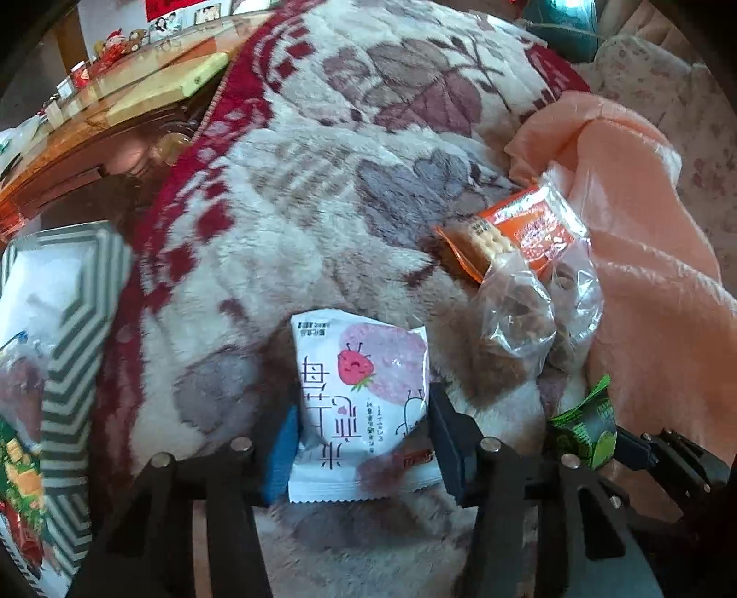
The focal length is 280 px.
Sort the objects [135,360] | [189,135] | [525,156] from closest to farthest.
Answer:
[135,360]
[525,156]
[189,135]

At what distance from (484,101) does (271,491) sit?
354 millimetres

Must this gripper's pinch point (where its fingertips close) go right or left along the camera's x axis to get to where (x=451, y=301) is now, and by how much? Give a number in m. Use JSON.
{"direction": "right", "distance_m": 0.047}

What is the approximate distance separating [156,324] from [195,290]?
0.106 feet

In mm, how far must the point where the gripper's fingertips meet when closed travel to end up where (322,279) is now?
60

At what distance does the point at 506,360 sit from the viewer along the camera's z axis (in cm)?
11.9

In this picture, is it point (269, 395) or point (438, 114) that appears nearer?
point (269, 395)

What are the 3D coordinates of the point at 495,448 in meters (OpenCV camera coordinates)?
(0.039, 0.040, 0.072)

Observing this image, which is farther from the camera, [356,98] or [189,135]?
[189,135]

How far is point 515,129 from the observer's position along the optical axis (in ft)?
0.750

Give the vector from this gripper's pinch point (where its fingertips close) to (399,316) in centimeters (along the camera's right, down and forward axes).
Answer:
(1.8, -3.5, 1.1)

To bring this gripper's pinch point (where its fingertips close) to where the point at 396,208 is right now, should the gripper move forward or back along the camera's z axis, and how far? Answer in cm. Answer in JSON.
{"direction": "forward", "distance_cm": 3.9}

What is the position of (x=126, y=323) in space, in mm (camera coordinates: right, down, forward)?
(-146, 4, 128)

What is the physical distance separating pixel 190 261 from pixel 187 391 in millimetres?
76

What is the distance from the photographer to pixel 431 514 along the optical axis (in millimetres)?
99

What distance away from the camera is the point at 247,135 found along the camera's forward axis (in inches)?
7.45

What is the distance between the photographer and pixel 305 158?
17.8cm

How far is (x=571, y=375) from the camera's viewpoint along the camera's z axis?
0.495 ft

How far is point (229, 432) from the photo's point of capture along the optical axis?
10.9 centimetres

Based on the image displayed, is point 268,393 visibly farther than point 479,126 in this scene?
No

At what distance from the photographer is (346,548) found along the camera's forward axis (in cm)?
9.4

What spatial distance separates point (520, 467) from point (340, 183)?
0.588ft

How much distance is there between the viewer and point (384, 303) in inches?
5.61

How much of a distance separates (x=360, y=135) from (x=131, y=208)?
0.208 meters

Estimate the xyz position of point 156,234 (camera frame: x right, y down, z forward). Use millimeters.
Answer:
(-143, -57, 150)

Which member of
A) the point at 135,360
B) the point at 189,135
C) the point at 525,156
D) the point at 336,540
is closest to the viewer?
the point at 336,540

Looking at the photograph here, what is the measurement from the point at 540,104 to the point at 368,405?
0.359 m
